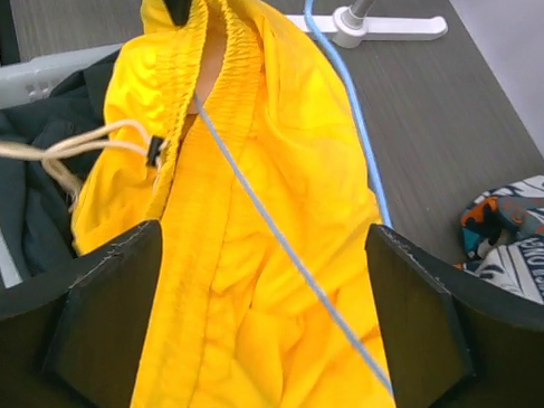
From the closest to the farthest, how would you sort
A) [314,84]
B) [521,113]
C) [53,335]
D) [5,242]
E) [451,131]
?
[53,335] < [5,242] < [314,84] < [451,131] < [521,113]

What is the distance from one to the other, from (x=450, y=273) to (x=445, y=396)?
0.085ft

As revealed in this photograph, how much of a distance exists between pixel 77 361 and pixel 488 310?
0.08 metres

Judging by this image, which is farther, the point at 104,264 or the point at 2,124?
the point at 2,124

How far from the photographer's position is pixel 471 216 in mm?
517

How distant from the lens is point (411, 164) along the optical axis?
59.7cm

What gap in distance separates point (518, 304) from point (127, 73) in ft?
1.03

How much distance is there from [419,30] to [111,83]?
0.54m

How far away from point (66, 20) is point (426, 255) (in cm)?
54.3

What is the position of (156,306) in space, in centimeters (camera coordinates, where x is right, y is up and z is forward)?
(-7.2, -6.4, 27.6)

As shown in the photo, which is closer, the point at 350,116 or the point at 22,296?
the point at 22,296

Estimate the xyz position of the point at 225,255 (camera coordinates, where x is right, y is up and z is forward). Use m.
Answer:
(-0.033, -0.036, 0.311)

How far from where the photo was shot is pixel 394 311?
12.0 centimetres

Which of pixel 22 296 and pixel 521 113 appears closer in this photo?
pixel 22 296

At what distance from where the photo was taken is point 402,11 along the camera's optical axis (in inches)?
28.35

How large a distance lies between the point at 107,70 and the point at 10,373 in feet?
1.13

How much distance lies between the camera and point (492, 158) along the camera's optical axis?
653mm

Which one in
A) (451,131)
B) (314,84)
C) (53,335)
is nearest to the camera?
(53,335)

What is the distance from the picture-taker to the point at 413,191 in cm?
58.0

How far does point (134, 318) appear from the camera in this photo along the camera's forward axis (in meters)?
0.12

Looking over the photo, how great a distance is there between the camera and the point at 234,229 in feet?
1.04

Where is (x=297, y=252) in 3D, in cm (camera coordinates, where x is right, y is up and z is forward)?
(1.9, -3.4, 31.9)

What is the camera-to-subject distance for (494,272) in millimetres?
379
